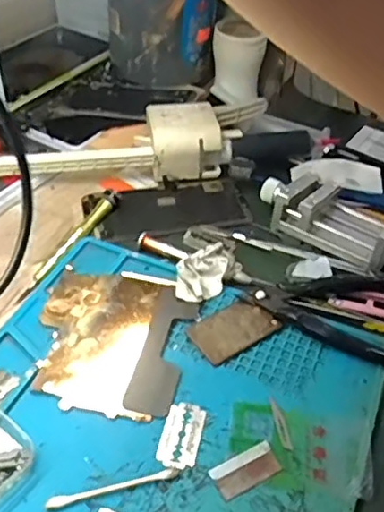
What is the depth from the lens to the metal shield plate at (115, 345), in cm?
40.2
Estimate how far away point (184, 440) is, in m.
0.355
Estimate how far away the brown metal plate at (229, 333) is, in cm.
42.1
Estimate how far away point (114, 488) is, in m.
0.327
